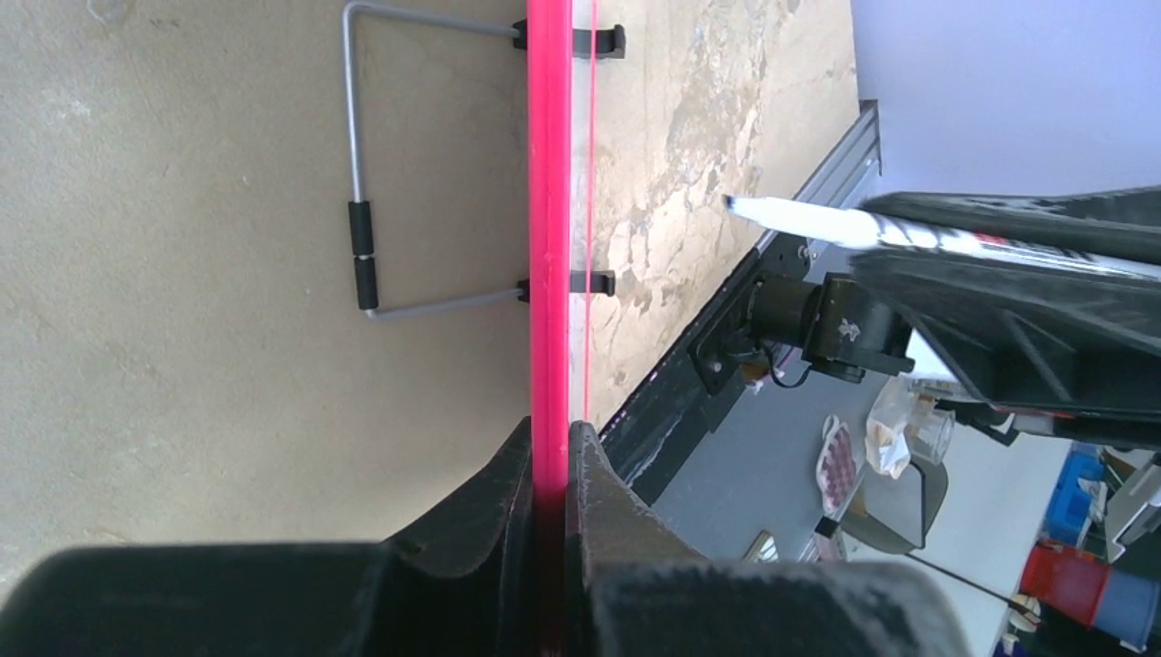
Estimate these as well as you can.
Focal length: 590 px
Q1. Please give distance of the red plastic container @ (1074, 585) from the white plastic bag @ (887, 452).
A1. 2.069 m

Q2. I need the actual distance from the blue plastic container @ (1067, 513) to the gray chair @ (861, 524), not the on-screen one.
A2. 1.948 m

